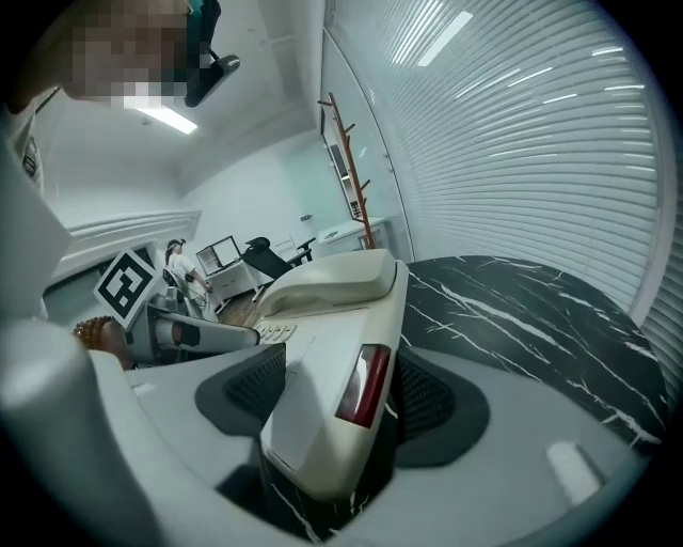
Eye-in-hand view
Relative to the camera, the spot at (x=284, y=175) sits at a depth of 2529 mm.
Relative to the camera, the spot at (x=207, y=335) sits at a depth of 117 mm.
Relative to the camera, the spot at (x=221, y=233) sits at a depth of 2736 mm.
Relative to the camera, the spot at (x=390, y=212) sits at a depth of 1180 mm.
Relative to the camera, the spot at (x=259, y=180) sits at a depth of 2501 mm.
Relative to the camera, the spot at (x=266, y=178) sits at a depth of 2510 mm.
